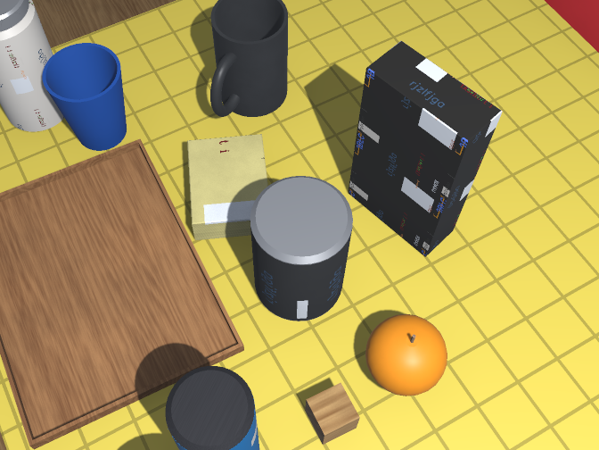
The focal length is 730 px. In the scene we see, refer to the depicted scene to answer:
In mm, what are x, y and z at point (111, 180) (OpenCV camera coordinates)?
(-171, -40, 658)

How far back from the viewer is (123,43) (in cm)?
74.7

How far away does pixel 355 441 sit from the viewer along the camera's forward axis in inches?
21.63

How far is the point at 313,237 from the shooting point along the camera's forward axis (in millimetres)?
511

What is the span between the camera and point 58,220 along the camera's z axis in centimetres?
63.6

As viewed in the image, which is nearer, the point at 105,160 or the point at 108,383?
the point at 108,383

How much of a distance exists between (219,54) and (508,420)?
0.389 m

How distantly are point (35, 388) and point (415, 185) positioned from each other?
0.336 meters

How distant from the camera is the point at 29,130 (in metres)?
0.680

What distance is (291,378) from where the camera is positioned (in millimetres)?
573

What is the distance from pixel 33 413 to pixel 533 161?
0.487 metres

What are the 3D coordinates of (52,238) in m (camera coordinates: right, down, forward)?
(-0.216, 0.012, 0.627)

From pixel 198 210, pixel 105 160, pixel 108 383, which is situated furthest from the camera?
pixel 105 160

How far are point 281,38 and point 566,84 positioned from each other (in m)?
0.299

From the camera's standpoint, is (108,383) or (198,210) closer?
(108,383)

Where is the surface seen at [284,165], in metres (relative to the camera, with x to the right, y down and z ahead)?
(-0.014, -0.055, 0.674)

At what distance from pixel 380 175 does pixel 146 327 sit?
0.227 m

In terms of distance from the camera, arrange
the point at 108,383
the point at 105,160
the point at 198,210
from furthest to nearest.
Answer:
1. the point at 105,160
2. the point at 198,210
3. the point at 108,383

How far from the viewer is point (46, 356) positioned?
573 millimetres

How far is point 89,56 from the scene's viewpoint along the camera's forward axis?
25.34 inches

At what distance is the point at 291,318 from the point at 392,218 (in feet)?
0.411

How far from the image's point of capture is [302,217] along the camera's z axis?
20.42 inches
